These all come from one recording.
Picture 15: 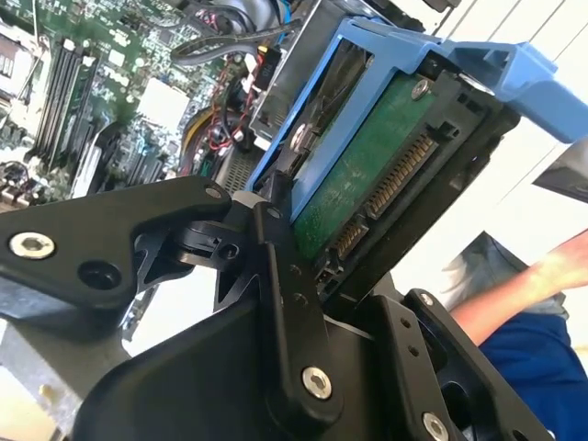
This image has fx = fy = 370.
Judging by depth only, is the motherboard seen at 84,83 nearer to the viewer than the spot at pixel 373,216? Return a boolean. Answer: false
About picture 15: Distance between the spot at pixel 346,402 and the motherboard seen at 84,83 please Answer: 42.1 cm
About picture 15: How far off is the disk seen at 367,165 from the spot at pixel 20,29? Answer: 42.0 cm
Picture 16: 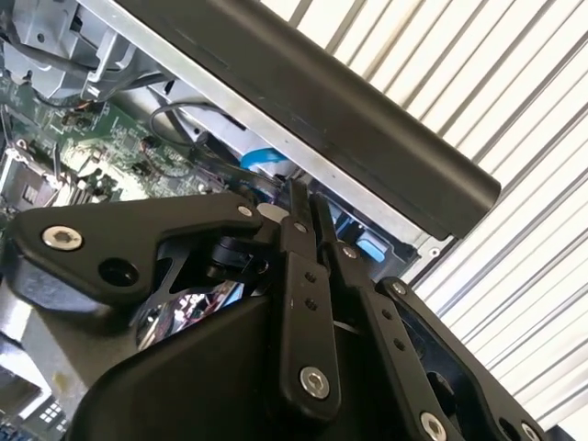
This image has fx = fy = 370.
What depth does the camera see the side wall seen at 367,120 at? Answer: 16.3 cm
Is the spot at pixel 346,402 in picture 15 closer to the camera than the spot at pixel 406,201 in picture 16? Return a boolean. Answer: true
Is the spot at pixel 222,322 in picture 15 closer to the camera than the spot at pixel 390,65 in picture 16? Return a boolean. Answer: true
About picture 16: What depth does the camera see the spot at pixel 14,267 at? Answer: 6.4 cm
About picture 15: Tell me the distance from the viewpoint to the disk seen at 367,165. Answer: 10.5 cm
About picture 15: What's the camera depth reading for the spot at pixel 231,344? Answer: 7.2 cm
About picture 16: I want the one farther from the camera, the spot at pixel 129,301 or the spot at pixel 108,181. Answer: the spot at pixel 108,181
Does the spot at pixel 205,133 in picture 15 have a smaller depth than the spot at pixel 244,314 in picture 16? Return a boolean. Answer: false
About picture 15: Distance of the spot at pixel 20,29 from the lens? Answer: 35.6 cm
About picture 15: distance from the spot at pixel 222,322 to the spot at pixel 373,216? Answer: 4.9 cm
